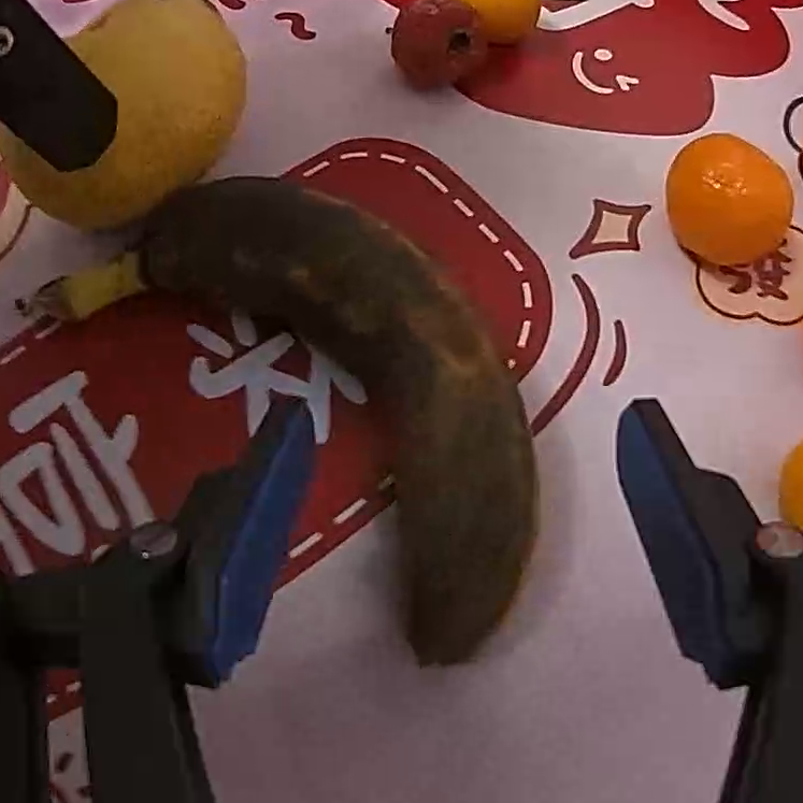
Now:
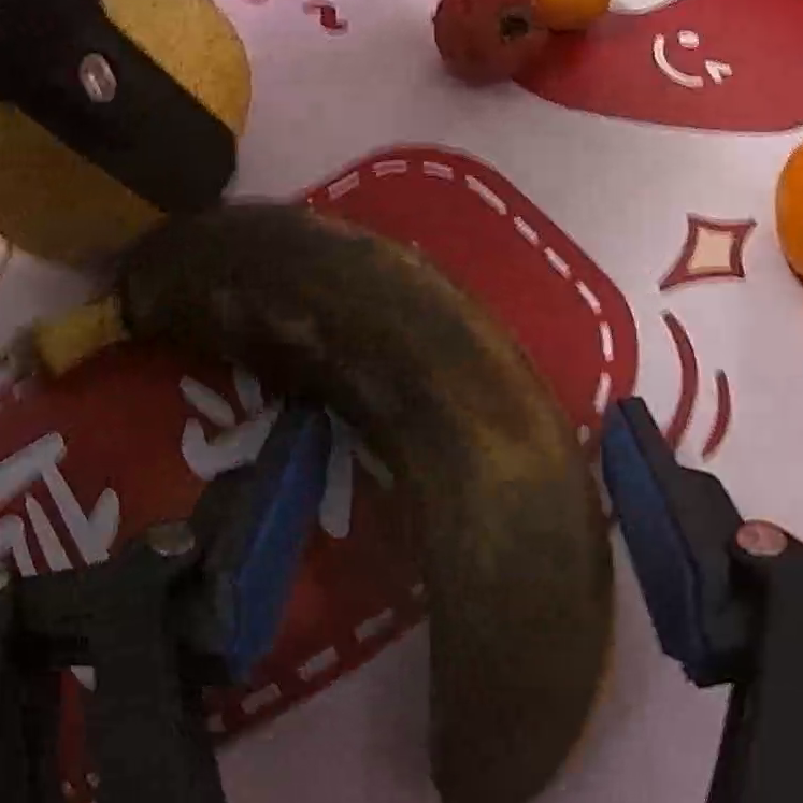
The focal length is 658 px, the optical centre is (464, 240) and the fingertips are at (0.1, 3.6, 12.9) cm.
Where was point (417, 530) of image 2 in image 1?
[389, 436]
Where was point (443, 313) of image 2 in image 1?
[415, 269]
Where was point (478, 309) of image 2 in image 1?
[440, 267]
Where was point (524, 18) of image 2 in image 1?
[467, 36]
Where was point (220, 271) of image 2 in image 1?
[231, 234]
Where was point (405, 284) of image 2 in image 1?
[384, 245]
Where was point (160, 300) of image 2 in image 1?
[180, 255]
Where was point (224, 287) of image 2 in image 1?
[234, 247]
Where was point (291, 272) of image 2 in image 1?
[291, 235]
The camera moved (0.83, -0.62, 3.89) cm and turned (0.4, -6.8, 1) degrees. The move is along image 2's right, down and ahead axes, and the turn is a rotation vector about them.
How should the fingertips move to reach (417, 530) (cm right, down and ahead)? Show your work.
Match in image 1: (389, 436)
Lens distortion: too large to triangulate
Depth ≈ 9.8 cm
Right of the camera ≈ -0.8 cm
Down from the camera ≈ 4.7 cm
From the fingertips = (right, down, depth) - fingertips = (-0.8, 4.7, 9.8) - (0.1, 3.6, 12.9) = (-0.9, 1.1, -3.1) cm
Between the fingers? maybe
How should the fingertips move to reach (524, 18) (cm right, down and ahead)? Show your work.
Match in image 1: (467, 36)
Lens distortion: small
With the camera's turn undone = (467, 36) rotated by (-0.4, 6.8, -1) degrees = (542, 39)
Disparity in y = 39 - 18 = 21 px
Pixels from centre = 39 - 240 = -201 px
Depth = (focal length × move down - pixels from centre × move ahead) / disparity = (658 × (-0.62) - (-201) × 3.89) / 21 = (-407.96 - (-781.89)) / 21 = 373.93 / 21 = 17.8 cm
Right of the camera ≈ 1.7 cm
Down from the camera ≈ -6.3 cm
From the fingertips = (right, down, depth) - fingertips = (1.7, -6.3, 17.8) - (0.1, 3.6, 12.9) = (1.6, -9.9, 4.9) cm
Between the fingers? no
